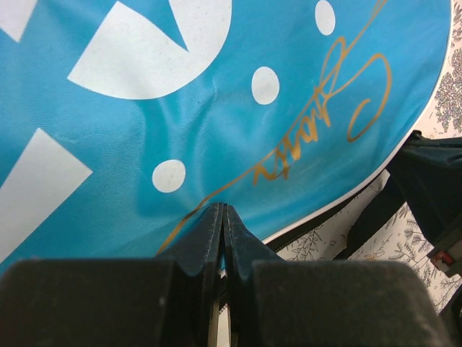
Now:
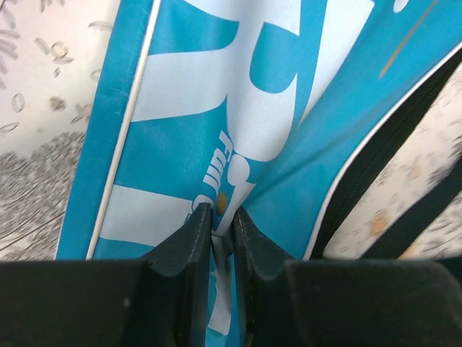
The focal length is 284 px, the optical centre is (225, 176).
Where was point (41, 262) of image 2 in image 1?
on the gripper
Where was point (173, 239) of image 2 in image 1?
on the gripper
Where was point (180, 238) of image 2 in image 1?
on the gripper
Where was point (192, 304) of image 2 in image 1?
on the gripper
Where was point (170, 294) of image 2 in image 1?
on the gripper
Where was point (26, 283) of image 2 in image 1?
on the gripper
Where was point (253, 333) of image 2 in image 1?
on the gripper
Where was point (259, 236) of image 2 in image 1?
on the gripper
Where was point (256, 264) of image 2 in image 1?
on the gripper
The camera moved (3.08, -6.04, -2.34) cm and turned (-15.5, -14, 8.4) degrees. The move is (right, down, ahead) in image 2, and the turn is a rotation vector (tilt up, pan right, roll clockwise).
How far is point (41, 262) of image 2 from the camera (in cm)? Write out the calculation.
Same point in image 1: it moves with the camera, so can't triangulate
Estimated depth ≈ 3.4 cm
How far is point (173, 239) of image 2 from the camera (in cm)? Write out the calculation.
Same point in image 1: it moves with the camera, so can't triangulate
Estimated depth ≈ 9.7 cm
